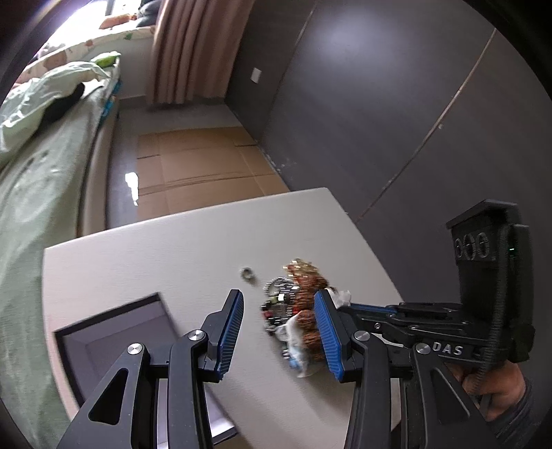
**Please give distance of point (291, 65) from the box at (114, 342).
1. 112 cm
2. 38 cm
3. 78 cm
4. 55 cm**
1.

**camera to the counter at (173, 249) distance pls
1. 21 cm
2. 41 cm**
1.

**In this photo, does the box at (114, 342) lie less than 7 cm from the point the shot was taken from?
1. Yes
2. No**
2.

**what is distance of point (168, 348) to the camera
1. 7 cm
2. 14 cm
3. 29 cm**
1.

**Between point (101, 218) and the counter at (173, 249), what's the distance?
1. 36 cm
2. 17 cm
3. 52 cm
4. 25 cm**
3.

